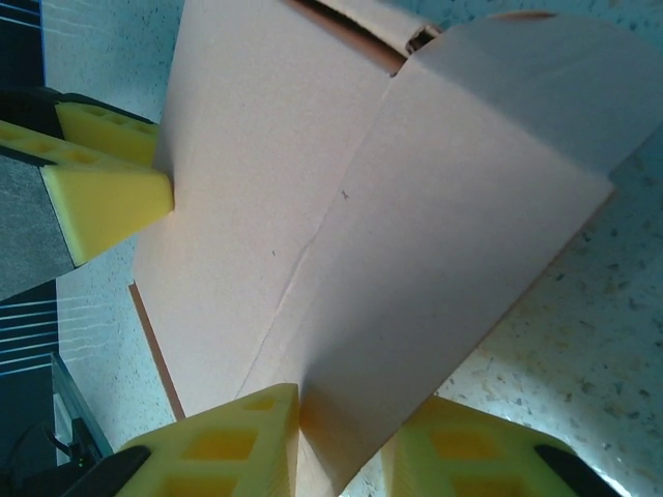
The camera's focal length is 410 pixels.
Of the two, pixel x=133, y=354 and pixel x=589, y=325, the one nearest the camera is pixel x=589, y=325.
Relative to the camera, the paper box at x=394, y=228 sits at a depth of seven centimetres.
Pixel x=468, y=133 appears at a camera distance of six centimetres.
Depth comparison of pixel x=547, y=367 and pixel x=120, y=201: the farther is pixel x=120, y=201.
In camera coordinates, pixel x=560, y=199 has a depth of five centimetres.
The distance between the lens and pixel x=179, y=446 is six centimetres.
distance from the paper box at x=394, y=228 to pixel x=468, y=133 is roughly two centimetres
